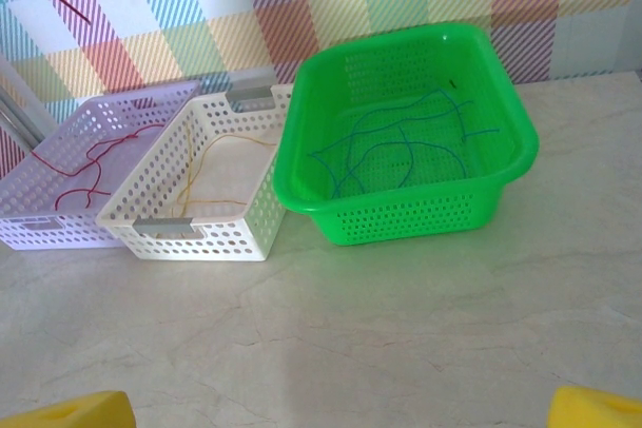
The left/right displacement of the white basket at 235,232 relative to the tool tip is 112 mm left.
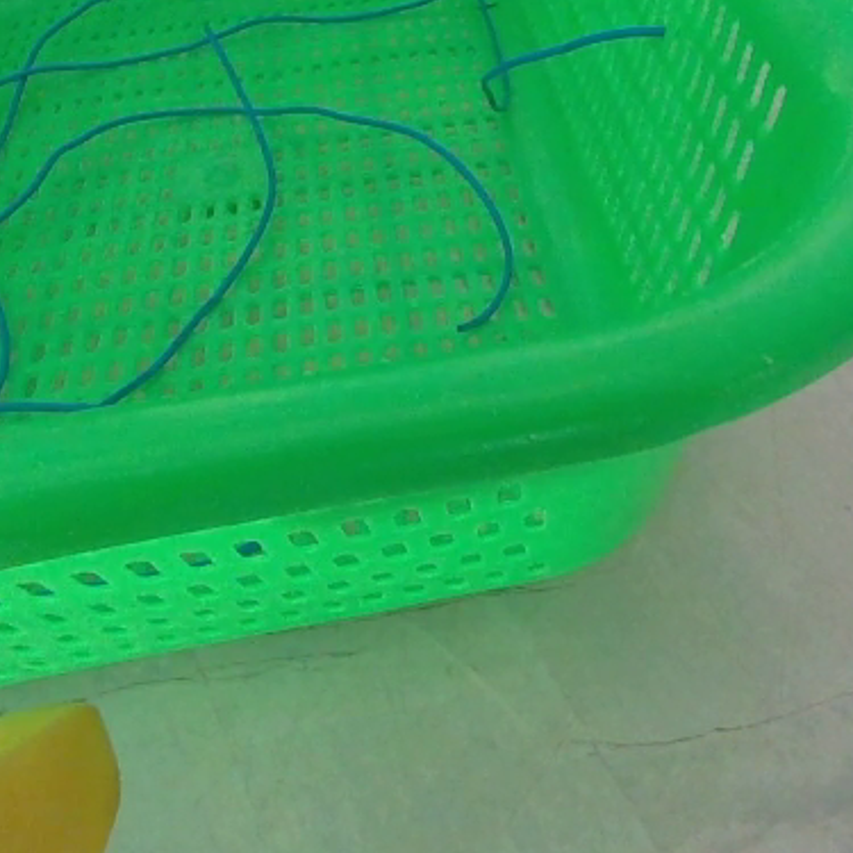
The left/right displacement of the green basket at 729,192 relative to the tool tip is 31 mm right.
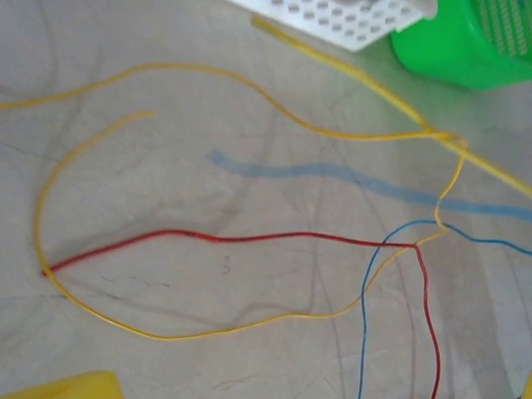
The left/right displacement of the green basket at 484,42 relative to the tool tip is 138 mm right.
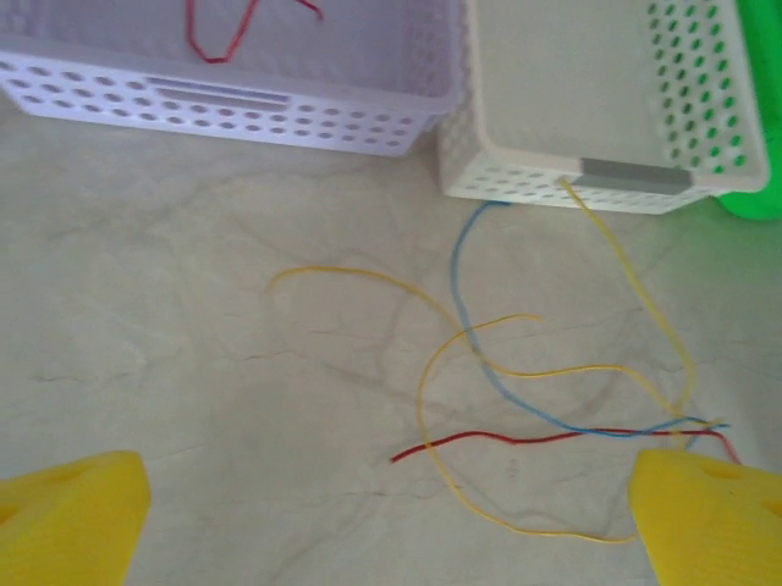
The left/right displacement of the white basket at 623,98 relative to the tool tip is 201 mm right.
